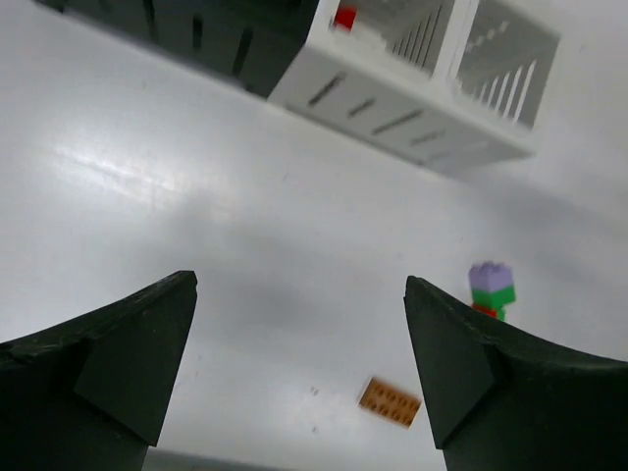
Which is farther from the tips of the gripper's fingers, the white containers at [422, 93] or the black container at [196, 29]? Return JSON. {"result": "black container"}
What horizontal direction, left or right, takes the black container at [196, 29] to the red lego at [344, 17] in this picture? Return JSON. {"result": "right"}
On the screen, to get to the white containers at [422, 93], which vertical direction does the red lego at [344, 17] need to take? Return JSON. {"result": "down"}
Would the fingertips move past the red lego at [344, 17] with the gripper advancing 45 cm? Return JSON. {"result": true}
